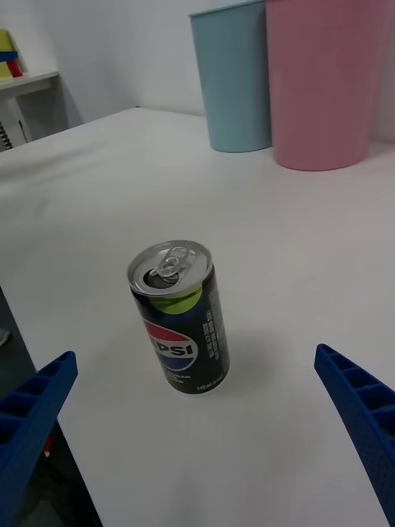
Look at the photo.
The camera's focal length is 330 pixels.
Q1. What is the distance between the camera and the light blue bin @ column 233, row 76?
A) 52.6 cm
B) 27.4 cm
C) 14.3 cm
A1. A

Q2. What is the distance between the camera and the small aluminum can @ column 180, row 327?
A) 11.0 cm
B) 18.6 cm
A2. B

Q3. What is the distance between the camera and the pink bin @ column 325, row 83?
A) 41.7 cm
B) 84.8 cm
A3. A

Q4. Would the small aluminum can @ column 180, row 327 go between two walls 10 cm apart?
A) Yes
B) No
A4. A

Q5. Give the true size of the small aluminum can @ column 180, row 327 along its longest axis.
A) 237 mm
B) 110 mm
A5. B

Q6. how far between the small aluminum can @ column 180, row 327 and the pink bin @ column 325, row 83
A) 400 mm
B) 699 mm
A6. A

